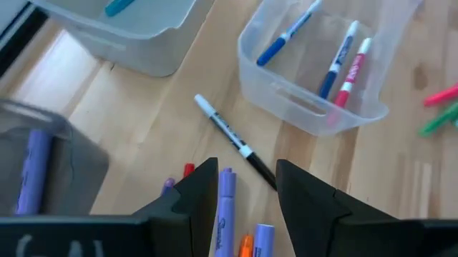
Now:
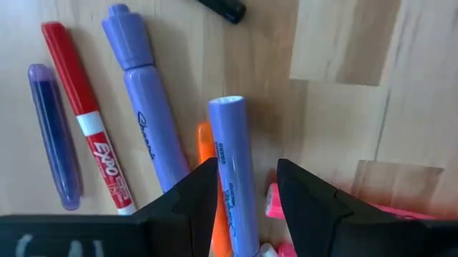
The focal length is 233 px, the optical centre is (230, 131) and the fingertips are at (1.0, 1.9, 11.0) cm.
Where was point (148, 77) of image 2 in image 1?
[231, 202]
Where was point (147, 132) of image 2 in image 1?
[222, 231]
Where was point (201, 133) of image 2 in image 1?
[246, 242]
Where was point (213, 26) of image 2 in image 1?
[264, 188]
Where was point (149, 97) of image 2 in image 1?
[228, 212]
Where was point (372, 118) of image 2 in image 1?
out of view
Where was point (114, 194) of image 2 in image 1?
out of view
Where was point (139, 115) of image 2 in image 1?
[221, 219]
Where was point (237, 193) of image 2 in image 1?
out of view
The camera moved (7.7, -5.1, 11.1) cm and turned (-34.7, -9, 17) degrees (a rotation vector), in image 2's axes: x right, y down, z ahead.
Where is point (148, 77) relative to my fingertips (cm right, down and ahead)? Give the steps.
Same point in image 1: (231, 202)
Lens distortion: small
Without the rotation = (231, 202) rotated by (34.7, 9, -17) degrees = (268, 49)
Disparity in x = 268 - 148 = 120 px
Pixels from centre = 268 - 230 = 38 px
Depth = (focal length · move right - pixels from centre · move ahead) / disparity = (233 · 7.7 - 38 · 11.1) / 120 = (1794.1 - 421.8) / 120 = 1372.3 / 120 = 11.4 cm
Right of the camera = (x - centre x) · depth / focal length = (148 - 230) · 11.4 / 233 = -4.0 cm
Down from the camera = (y - centre y) · depth / focal length = (77 - 131) · 11.4 / 233 = -2.6 cm
Offset = (right, down, depth) - fingertips = (-4.0, -2.6, 11.4) - (1.0, 1.9, 11.0) = (-5.0, -4.5, 0.4) cm
Would the fingertips close on that exact spot? no
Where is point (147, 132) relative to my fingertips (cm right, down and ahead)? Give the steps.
Same point in image 1: (222, 231)
Lens distortion: small
Without the rotation = (222, 231) rotated by (34.7, 9, -17) degrees = (266, 78)
Disparity in x = 266 - 147 = 119 px
Pixels from centre = 266 - 230 = 36 px
Depth = (focal length · move right - pixels from centre · move ahead) / disparity = (233 · 7.7 - 36 · 11.1) / 119 = (1794.1 - 399.6) / 119 = 1394.5 / 119 = 11.7 cm
Right of the camera = (x - centre x) · depth / focal length = (147 - 230) · 11.7 / 233 = -4.2 cm
Down from the camera = (y - centre y) · depth / focal length = (132 - 131) · 11.7 / 233 = 0.1 cm
Offset = (right, down, depth) - fingertips = (-4.2, 0.1, 11.7) - (1.0, 1.9, 11.0) = (-5.2, -1.8, 0.7) cm
Would the fingertips close on that exact spot? no
